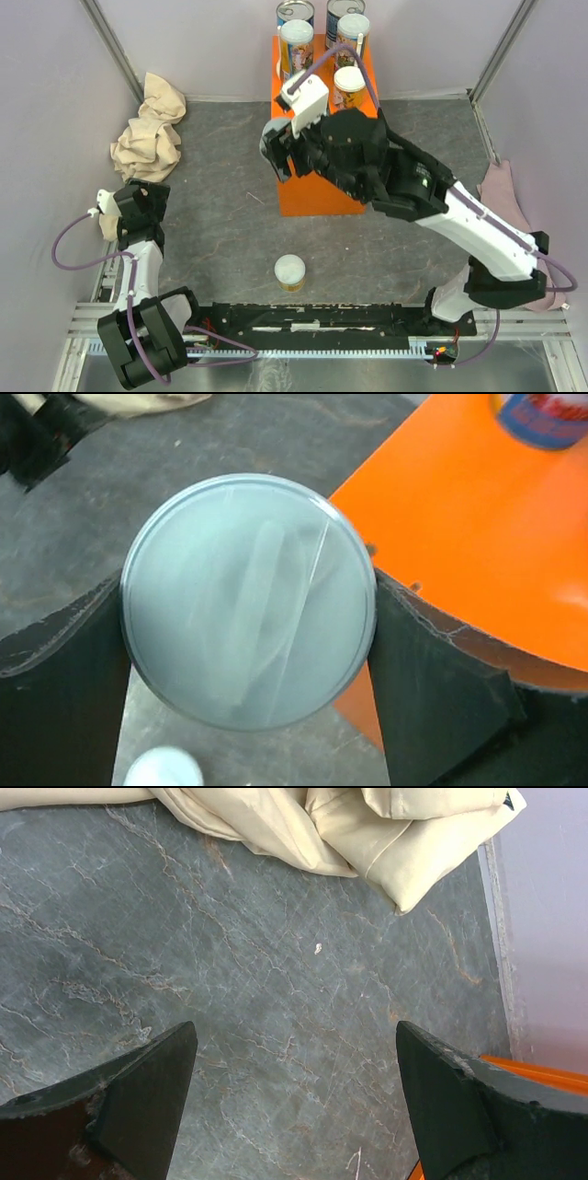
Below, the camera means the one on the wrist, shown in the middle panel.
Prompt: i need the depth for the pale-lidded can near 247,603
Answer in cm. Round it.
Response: 13 centimetres

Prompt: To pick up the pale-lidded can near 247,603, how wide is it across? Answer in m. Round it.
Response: 0.07 metres

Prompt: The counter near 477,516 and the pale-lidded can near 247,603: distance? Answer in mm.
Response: 206 millimetres

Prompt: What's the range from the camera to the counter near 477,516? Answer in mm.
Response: 282 millimetres

